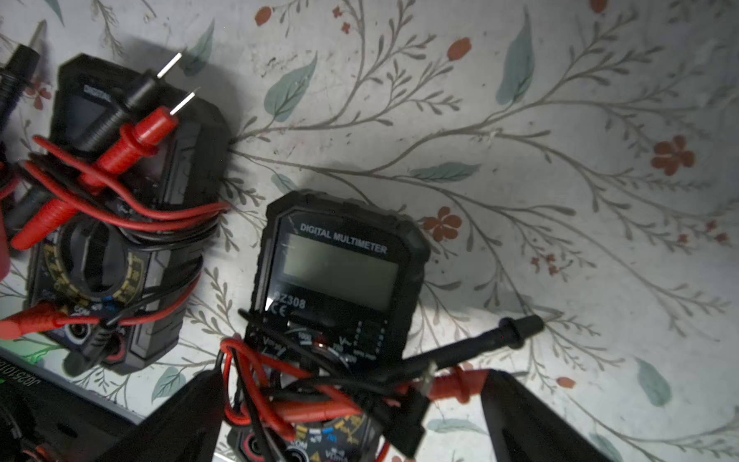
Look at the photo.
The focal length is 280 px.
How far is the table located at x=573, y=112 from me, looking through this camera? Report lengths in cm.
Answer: Depth: 11.7 centimeters.
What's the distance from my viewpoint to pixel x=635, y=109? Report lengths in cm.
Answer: It's roughly 11.5 centimeters from the lens.
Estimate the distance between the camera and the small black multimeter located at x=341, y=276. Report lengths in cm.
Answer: Roughly 11.0 centimeters.
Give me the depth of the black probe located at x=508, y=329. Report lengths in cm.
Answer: Estimated at 12.2 centimeters.
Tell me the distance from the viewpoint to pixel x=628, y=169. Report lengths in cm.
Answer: That's 11.9 centimeters.
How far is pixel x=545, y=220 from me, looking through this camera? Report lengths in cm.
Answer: Roughly 12.7 centimeters.
